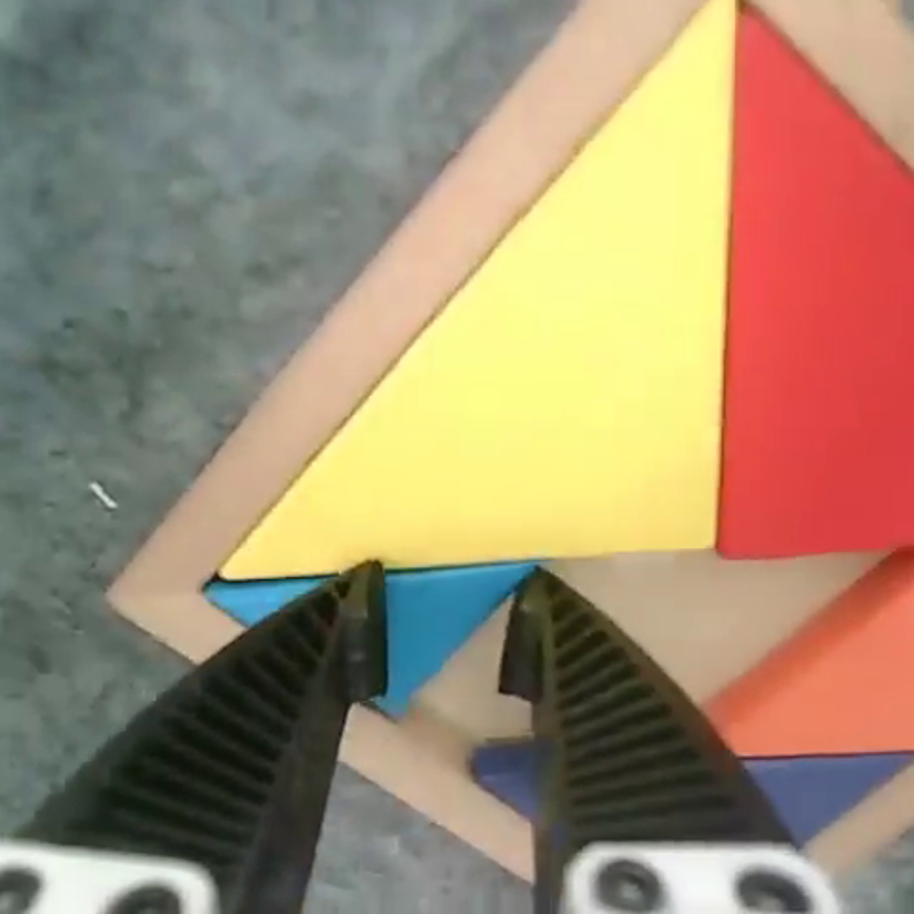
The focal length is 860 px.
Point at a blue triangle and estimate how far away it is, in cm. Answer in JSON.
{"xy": [437, 604], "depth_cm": 12.9}
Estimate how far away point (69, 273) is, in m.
0.113
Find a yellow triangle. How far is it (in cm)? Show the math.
Position in the image: (547, 423)
Endpoints: (471, 282), (716, 493)
Size in the image = √((716 - 471)² + (493 - 282)²) = 323 px
True size ≈ 4.6 cm
Distance = focal length · true size / size in the image = 860 · 4.6 / 323 = 12.2 cm
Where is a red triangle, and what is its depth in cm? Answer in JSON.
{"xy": [880, 427], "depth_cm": 11.8}
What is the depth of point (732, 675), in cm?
14.3
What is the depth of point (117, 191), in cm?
10.9
